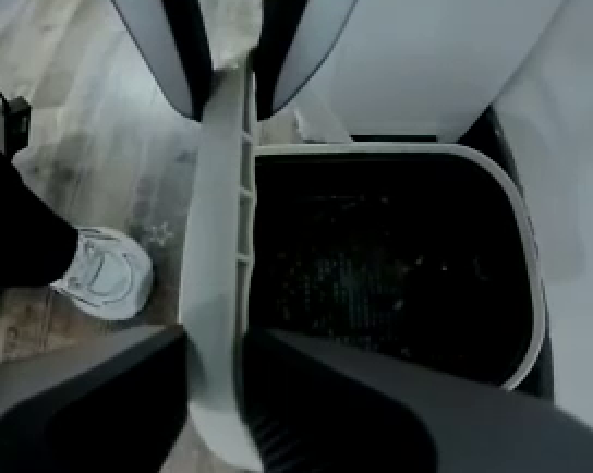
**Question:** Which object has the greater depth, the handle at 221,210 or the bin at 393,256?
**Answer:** the bin

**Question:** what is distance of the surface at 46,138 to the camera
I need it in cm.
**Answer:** about 51 centimetres

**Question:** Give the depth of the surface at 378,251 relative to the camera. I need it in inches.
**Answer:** about 13 inches

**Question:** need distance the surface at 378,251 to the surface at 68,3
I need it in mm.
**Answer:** about 1005 millimetres

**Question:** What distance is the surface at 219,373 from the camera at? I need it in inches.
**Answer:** about 4 inches

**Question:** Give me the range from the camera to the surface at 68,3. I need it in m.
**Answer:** about 0.63 metres

